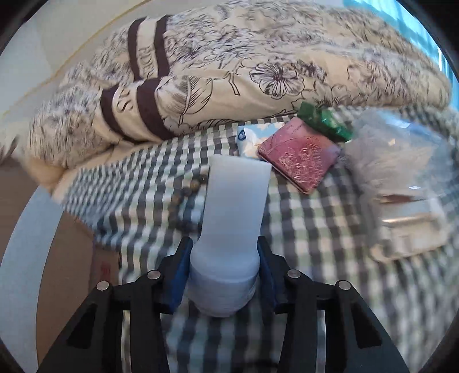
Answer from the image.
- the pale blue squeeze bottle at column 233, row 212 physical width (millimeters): 32
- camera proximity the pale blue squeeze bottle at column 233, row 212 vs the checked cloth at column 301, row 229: pale blue squeeze bottle
